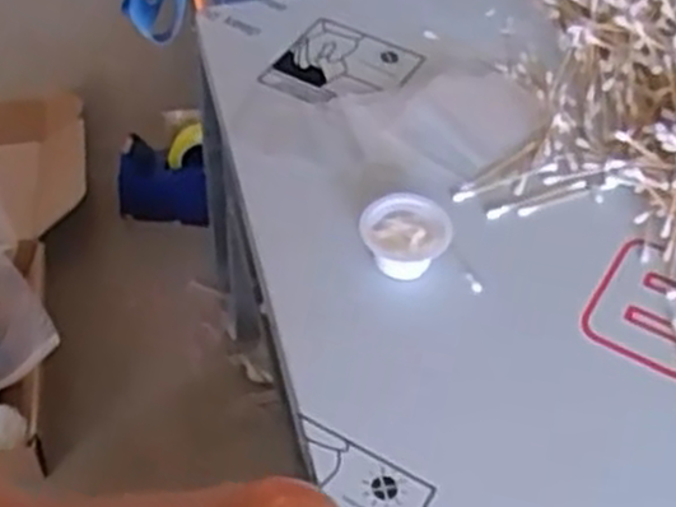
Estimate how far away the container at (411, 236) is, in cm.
62.1
